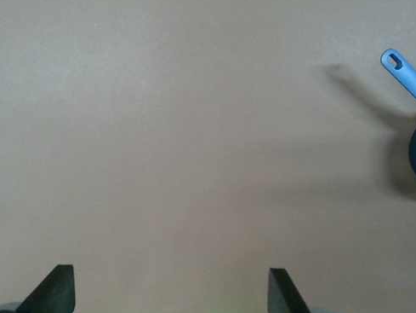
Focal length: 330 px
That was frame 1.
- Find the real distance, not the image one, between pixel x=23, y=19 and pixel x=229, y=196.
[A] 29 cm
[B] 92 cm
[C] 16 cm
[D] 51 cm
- D
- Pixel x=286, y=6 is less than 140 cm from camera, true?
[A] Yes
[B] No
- A
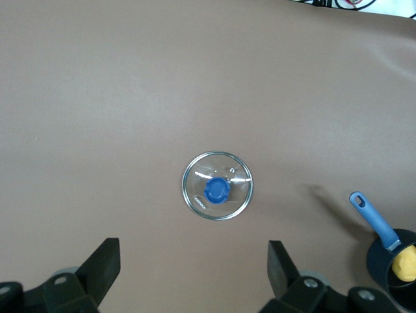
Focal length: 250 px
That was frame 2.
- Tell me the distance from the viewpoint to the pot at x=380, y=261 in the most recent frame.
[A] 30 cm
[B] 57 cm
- B
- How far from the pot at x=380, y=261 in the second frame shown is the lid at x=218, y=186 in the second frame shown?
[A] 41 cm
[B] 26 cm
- A
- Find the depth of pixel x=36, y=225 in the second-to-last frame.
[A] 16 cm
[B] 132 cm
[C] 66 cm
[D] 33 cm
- C
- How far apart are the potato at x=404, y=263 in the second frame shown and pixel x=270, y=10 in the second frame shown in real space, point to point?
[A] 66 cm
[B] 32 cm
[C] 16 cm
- A
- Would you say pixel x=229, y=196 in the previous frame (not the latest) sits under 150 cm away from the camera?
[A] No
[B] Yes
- B
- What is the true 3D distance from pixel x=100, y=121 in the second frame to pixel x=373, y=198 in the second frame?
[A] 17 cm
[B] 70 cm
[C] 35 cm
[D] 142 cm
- B
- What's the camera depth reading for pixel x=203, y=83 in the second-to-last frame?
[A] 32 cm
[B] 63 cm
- B
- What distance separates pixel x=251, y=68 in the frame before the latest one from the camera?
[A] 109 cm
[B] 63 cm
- B
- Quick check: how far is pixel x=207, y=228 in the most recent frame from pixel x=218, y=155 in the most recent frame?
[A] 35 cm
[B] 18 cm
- B
